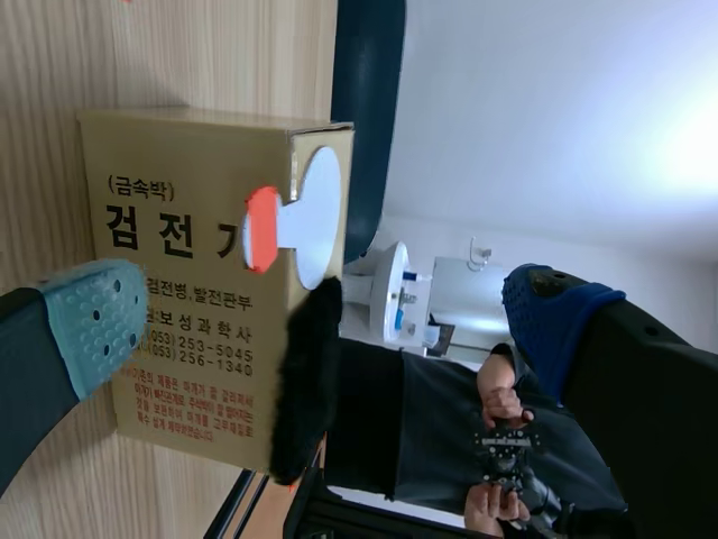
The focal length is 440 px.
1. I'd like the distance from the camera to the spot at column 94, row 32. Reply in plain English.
The spot at column 94, row 32 sits about 0.20 m away.
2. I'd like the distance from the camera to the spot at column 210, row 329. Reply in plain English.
The spot at column 210, row 329 sits about 0.21 m away.
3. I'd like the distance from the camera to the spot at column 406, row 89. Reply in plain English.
The spot at column 406, row 89 sits about 1.72 m away.
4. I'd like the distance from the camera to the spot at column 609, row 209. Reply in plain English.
The spot at column 609, row 209 sits about 2.28 m away.
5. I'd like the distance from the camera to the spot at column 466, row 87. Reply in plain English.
The spot at column 466, row 87 sits about 1.63 m away.
